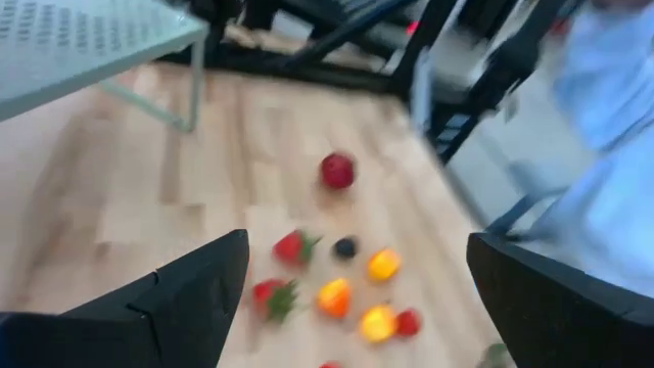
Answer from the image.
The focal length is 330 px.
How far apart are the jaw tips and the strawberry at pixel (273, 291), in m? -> 0.189
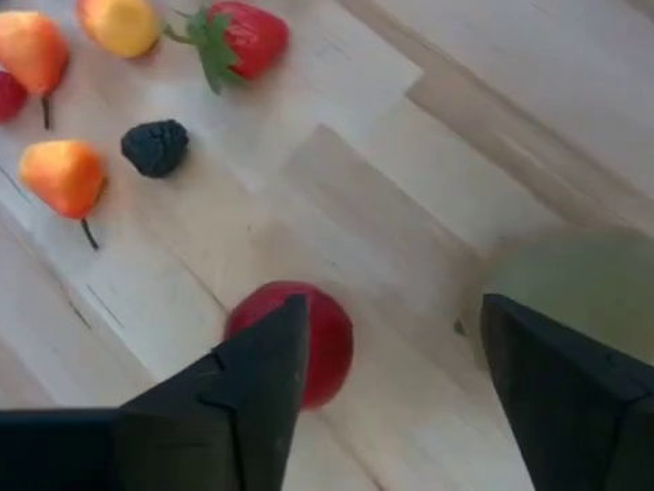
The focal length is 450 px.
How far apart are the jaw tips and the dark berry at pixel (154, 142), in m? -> 0.139
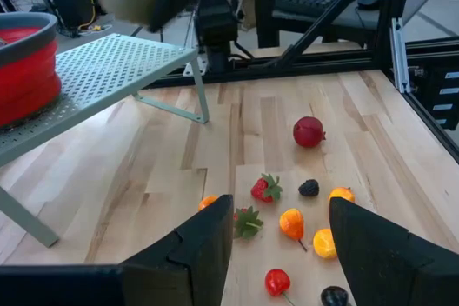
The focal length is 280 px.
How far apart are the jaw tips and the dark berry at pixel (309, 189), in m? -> 0.262
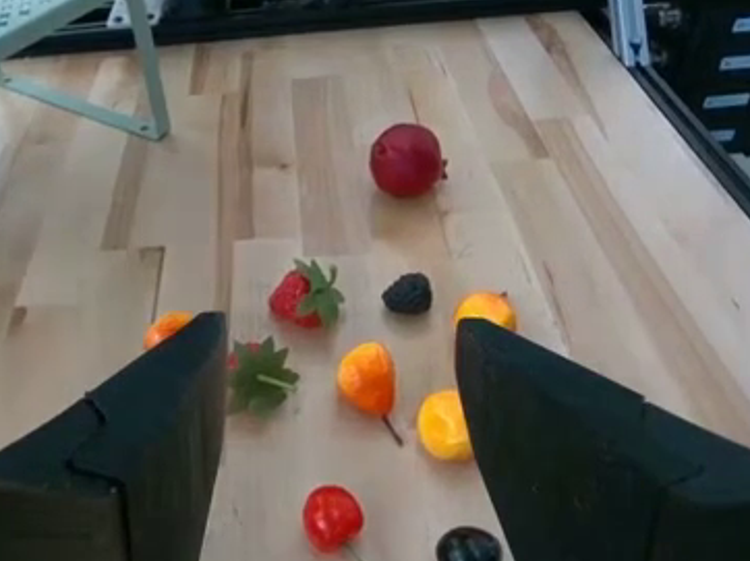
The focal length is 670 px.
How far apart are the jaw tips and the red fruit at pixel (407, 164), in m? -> 0.326
